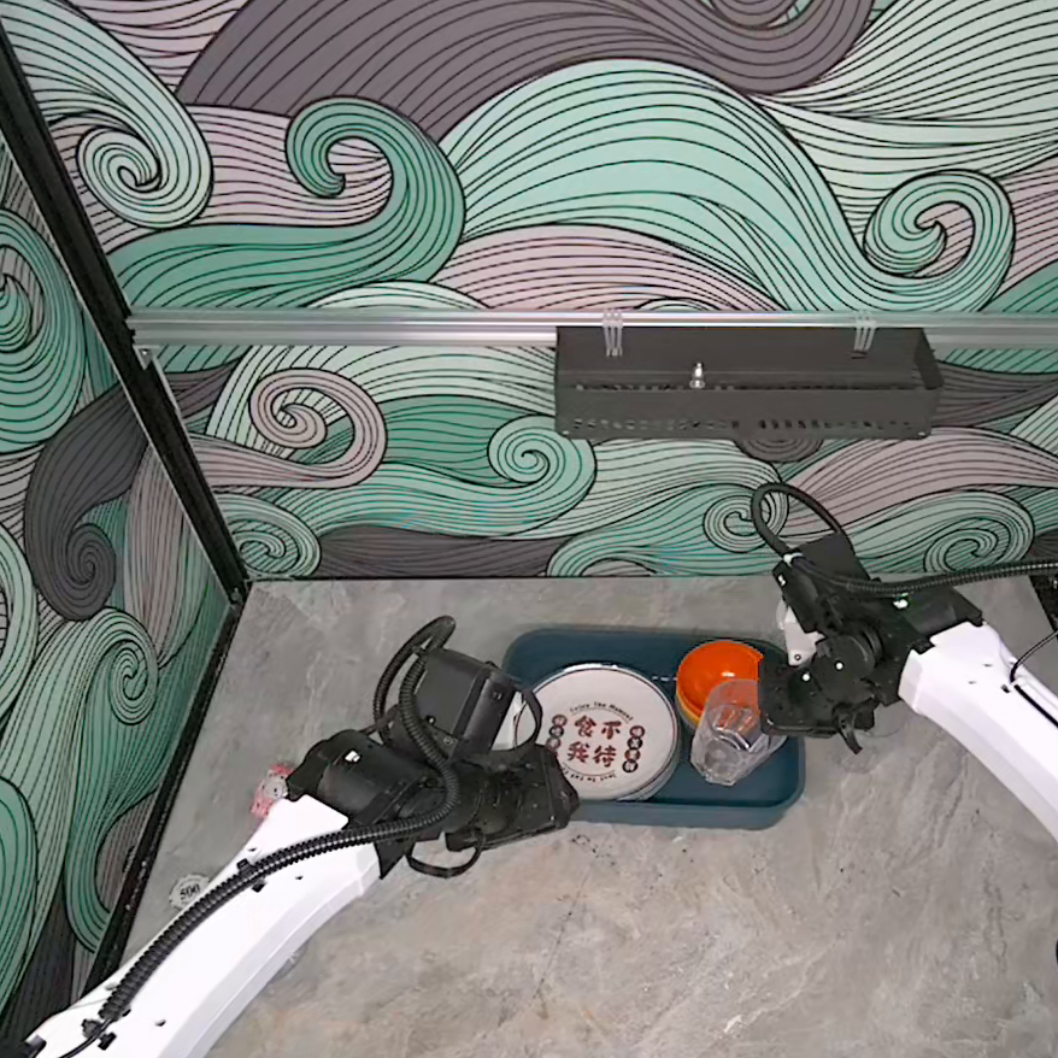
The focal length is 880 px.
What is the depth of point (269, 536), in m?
1.239
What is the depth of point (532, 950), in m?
0.915
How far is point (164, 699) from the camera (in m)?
1.098
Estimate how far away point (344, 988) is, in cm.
87.6
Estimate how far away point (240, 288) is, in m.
0.963
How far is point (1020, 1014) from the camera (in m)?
0.860
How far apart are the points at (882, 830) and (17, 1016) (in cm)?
89.6
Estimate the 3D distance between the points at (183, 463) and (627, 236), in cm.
62.0
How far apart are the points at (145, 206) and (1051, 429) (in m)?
1.071
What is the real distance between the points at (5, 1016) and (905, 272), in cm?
116.6
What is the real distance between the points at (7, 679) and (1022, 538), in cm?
124.9
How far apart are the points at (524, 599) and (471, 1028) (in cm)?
58.8
